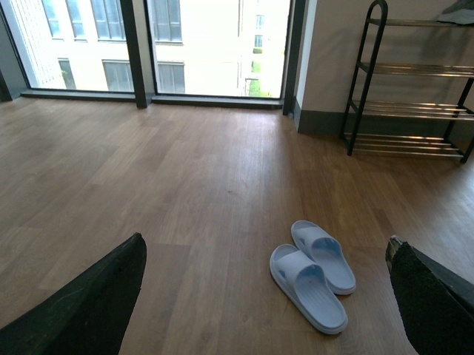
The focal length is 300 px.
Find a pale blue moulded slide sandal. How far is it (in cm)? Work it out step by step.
Position in the image: (298, 276)
Opposite edges: (276, 249), (344, 329)
Size in the image = sqrt((344 - 276)^2 + (329 - 249)^2) = 105 px
True size: about 22.6 cm
Distance from the camera = focal length * true size / size in the image = 300 * 22.6 / 105 = 64.6 cm
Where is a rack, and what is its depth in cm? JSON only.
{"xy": [443, 143], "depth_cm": 133.4}
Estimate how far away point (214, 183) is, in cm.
103.6
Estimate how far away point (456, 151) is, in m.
1.294
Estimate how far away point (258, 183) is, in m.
1.034
